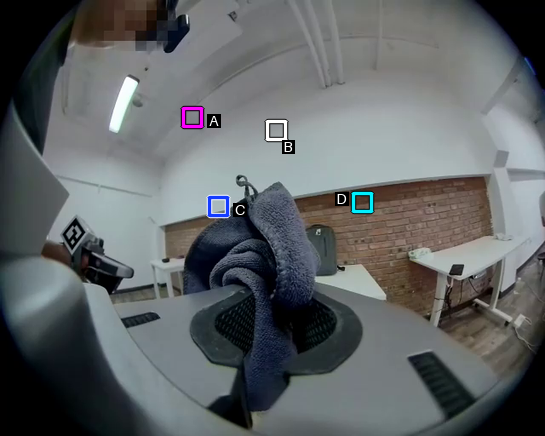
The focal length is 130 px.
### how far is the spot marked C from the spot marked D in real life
Around 156.7 centimeters, point to point.

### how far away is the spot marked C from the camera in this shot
I'd estimate 152.1 centimeters.

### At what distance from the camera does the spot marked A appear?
Somewhere near 168.9 centimeters.

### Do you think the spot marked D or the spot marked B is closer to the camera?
the spot marked D

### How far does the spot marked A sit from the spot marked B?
It's about 173.7 centimeters.

